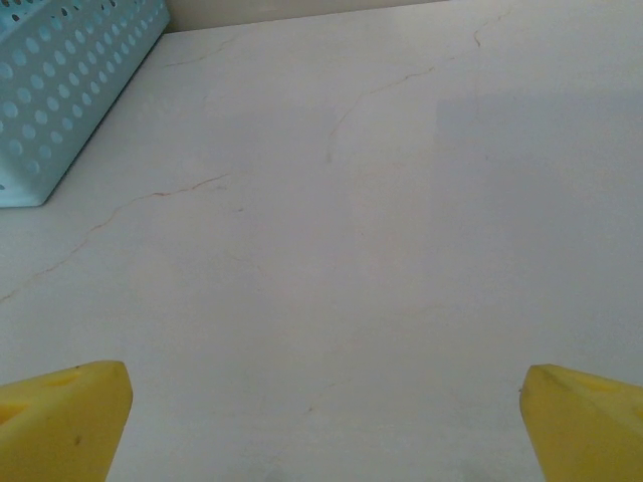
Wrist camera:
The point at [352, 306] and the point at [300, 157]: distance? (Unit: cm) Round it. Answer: 11 centimeters
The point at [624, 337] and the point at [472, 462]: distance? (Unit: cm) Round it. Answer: 8 centimeters
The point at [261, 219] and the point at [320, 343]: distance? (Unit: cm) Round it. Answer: 8 centimeters
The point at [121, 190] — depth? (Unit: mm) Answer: 251 millimeters
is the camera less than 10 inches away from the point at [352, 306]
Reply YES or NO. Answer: YES
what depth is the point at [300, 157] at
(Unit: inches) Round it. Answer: 9 inches
